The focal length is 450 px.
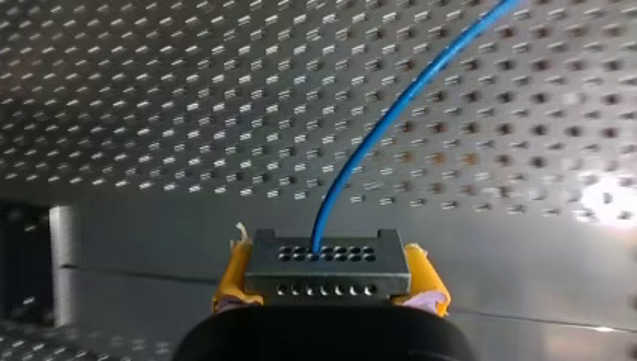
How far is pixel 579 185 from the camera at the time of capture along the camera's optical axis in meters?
0.278

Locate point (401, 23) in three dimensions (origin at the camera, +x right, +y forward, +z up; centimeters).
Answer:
(5.3, 29.3, 11.0)

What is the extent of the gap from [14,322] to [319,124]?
0.995ft

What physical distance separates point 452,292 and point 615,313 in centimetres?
9.7

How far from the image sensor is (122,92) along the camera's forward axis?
0.338 m

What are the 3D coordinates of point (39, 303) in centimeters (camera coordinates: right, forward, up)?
(-22.4, 36.2, -8.7)

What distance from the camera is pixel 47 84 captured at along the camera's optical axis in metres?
0.351

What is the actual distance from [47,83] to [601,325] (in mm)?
426

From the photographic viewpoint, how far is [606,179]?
275 mm

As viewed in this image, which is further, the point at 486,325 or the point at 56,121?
the point at 56,121

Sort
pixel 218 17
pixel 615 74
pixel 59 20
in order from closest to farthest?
pixel 615 74, pixel 218 17, pixel 59 20

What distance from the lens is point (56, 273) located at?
35.9 cm

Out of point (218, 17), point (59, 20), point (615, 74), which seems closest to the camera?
point (615, 74)

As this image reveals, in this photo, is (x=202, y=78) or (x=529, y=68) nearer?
(x=529, y=68)

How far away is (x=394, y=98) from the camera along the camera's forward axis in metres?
0.298

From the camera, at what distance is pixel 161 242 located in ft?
1.120

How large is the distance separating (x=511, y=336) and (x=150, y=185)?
0.894 ft

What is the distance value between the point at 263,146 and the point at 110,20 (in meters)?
0.150

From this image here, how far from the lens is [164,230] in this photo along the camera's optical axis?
340mm

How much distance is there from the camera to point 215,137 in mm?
326

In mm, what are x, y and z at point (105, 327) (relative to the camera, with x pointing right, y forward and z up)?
(-169, 357, -105)

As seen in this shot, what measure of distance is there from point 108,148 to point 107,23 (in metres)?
0.092

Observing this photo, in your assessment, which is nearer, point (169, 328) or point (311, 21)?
point (311, 21)
